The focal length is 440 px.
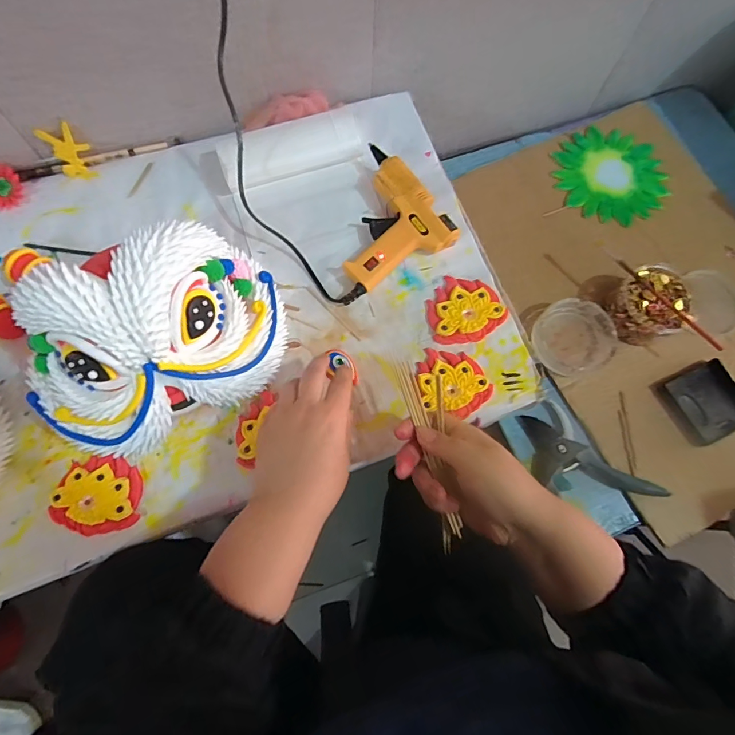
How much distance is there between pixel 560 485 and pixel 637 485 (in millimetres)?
98

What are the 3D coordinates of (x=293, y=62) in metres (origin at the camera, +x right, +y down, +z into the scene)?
(-0.084, -0.348, 0.500)

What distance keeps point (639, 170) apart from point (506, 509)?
656mm

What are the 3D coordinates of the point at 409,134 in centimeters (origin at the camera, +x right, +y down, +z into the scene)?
(5.0, -28.4, 53.4)

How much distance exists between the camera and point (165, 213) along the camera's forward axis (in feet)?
1.687

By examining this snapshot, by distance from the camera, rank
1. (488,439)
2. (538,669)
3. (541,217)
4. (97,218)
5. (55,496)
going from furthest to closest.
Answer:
(541,217)
(97,218)
(55,496)
(488,439)
(538,669)

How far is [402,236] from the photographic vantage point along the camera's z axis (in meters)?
0.464

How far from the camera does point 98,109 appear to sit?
470mm

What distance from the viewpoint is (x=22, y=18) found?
386 millimetres

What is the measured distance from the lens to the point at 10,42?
0.395 m

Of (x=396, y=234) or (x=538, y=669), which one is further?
(x=396, y=234)

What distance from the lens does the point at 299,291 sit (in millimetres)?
475

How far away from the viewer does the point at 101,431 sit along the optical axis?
0.375 meters

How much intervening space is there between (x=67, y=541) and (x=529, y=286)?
0.636 meters

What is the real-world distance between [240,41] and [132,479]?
45.4cm

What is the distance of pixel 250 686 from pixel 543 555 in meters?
0.217

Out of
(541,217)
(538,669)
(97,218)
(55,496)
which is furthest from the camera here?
(541,217)

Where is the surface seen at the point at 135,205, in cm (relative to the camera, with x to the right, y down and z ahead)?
(-27.2, -19.0, 51.5)

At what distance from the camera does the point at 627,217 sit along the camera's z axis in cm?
67.4

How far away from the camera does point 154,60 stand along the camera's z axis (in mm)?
449

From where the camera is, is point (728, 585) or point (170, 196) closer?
point (170, 196)

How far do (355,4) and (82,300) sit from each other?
41.3 centimetres
